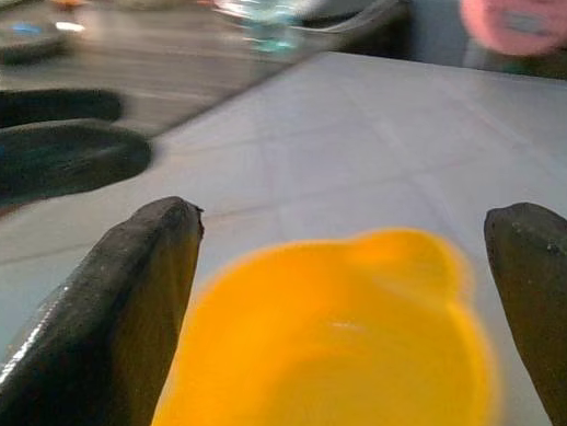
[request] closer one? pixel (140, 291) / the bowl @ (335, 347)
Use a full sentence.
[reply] Between the bowl @ (335, 347) and pixel (140, 291), the nearer to the camera turns out to be pixel (140, 291).
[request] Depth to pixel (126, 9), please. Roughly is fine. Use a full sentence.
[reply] In this image, the depth of pixel (126, 9) is roughly 97cm.
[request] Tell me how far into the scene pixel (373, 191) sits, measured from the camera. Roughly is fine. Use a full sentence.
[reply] From where the picture was taken, pixel (373, 191) is about 32cm away.
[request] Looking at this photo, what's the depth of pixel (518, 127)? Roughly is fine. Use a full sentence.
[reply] Pixel (518, 127) appears at a camera distance of 40cm.
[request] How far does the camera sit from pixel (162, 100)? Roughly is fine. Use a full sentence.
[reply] As far as I can tell, pixel (162, 100) is 50cm from the camera.
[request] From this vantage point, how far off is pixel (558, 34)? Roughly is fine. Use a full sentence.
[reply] Pixel (558, 34) appears at a camera distance of 44cm.
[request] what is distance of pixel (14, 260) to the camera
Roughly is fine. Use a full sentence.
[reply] The z-distance from the camera to pixel (14, 260) is 28cm.
